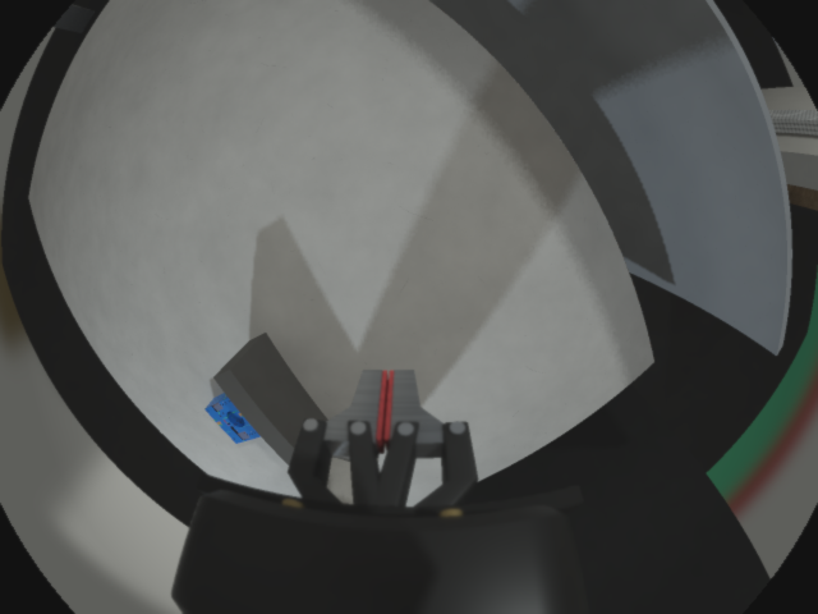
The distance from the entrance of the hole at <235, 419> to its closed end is 0.8 cm.
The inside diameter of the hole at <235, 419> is 2.8 cm.
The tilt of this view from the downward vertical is 21°.
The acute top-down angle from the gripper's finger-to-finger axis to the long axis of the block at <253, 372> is 67°.
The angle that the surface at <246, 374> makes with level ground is 90°.
